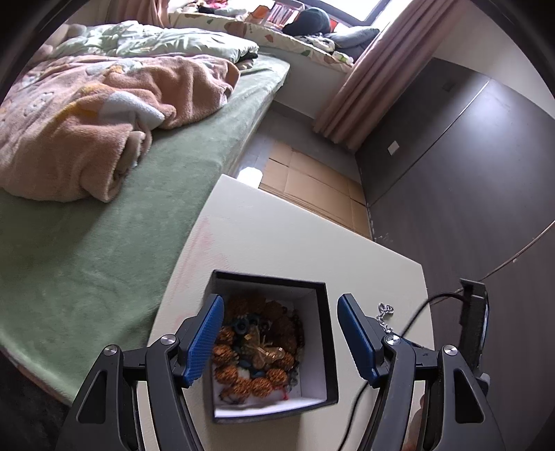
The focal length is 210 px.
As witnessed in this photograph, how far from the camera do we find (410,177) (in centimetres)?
94.9

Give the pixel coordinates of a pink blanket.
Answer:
(86, 114)

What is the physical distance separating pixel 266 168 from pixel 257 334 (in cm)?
99.7

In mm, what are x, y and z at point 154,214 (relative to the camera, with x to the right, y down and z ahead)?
(-143, -31, 214)

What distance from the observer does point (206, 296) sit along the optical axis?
18.5cm

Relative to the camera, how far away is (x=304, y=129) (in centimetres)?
150.9

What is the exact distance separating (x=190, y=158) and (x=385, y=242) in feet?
3.286

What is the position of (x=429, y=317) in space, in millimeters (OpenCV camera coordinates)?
(290, 147, 319)

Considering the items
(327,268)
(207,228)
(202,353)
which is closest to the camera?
(202,353)

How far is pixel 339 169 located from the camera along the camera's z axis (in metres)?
1.385

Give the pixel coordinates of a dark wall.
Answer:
(468, 155)

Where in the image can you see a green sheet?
(86, 249)

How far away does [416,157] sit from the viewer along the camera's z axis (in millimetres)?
927

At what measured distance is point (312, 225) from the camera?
312mm

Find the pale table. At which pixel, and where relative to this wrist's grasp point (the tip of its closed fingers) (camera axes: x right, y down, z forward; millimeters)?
[277, 235], offset (-2, -41, 144)

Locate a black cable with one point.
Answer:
(420, 308)

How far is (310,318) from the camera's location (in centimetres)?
19.3

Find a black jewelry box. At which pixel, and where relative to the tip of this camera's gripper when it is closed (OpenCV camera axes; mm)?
(324, 347), offset (40, 59, 39)

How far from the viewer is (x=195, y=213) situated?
0.794ft

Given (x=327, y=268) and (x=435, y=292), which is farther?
(x=435, y=292)

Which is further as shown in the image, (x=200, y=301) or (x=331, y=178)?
(x=331, y=178)

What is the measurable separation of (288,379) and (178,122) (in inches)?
15.61

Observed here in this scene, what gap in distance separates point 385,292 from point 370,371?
0.278m
